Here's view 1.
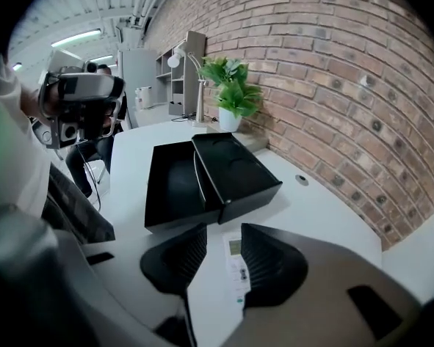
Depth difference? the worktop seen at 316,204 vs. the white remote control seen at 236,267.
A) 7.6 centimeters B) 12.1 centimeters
B
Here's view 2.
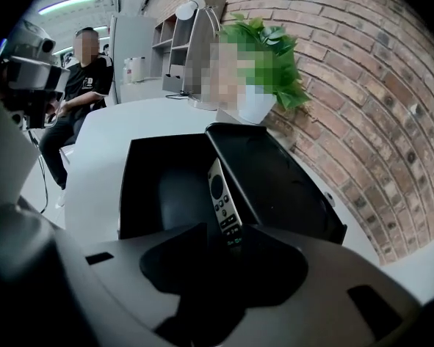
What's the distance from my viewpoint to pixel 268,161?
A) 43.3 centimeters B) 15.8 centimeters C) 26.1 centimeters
B
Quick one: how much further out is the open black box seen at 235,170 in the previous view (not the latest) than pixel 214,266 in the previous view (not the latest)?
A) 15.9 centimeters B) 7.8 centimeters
B
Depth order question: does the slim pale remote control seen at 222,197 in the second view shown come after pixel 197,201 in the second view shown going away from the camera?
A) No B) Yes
A
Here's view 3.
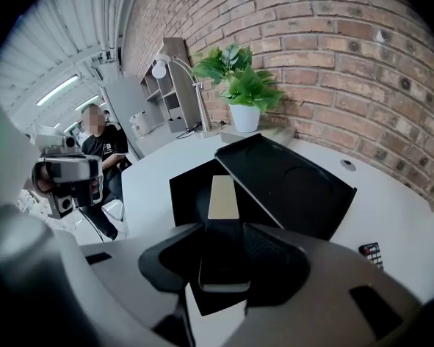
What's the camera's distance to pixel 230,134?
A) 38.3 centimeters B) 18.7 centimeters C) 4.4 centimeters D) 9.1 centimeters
A
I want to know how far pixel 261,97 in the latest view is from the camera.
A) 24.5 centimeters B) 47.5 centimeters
A
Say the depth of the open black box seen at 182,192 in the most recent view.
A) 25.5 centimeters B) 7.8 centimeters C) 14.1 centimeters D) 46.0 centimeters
A
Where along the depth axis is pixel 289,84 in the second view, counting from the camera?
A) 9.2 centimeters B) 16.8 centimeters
B
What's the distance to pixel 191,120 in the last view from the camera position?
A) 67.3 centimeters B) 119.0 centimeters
A
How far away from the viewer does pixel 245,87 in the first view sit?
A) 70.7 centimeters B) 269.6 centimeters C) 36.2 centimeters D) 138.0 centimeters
C
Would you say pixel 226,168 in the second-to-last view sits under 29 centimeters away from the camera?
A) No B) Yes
B
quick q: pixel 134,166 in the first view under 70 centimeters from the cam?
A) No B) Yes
B
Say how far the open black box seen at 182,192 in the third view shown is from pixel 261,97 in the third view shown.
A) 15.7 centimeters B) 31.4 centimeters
B
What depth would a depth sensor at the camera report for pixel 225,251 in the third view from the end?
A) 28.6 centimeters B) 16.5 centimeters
B
